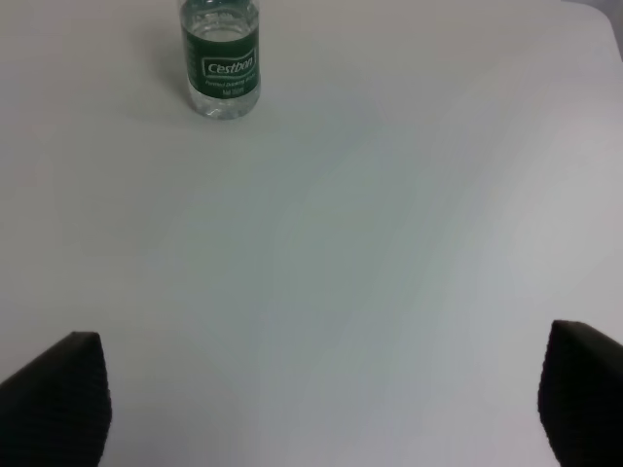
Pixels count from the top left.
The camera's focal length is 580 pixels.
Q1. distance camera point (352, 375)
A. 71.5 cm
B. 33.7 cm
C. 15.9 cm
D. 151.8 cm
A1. B.

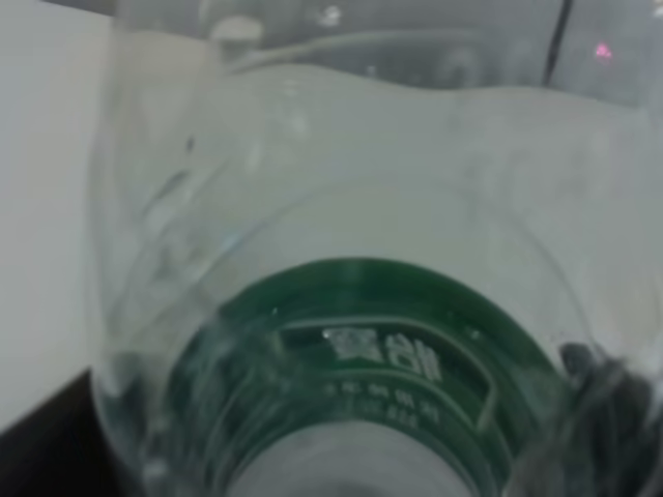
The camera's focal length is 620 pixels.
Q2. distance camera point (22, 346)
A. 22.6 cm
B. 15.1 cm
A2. B.

